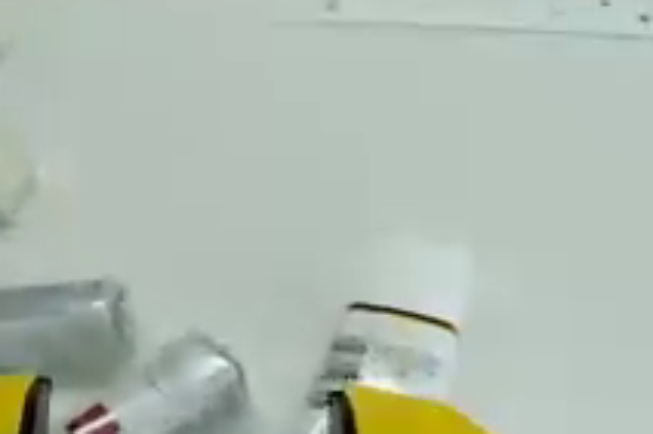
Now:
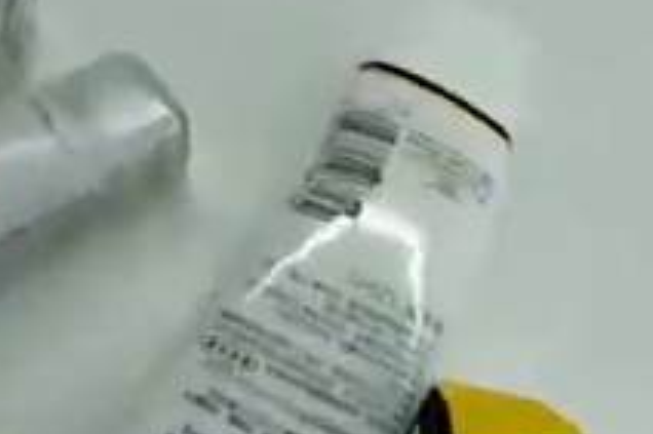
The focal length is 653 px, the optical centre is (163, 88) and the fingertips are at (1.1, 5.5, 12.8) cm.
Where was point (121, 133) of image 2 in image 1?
[201, 381]
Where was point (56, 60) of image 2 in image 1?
[151, 338]
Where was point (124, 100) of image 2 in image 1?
[200, 361]
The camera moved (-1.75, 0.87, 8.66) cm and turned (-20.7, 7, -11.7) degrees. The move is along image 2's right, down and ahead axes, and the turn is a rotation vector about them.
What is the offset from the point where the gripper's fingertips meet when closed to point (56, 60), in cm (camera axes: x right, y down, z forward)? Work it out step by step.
In image 1: (151, 338)
Lens distortion: too large to triangulate
Depth by eye: about 18.1 cm
Right of the camera = (x - centre x) * depth / focal length = (56 - 163) * 18.1 / 653 = -3.0 cm
Down from the camera = (y - centre y) * depth / focal length = (60 - 88) * 18.1 / 653 = -0.8 cm
Offset = (right, down, depth) - fingertips = (-3.0, -0.8, 18.1) - (1.1, 5.5, 12.8) = (-4.1, -6.3, 5.3) cm
Would closing now pinch that exact spot? no
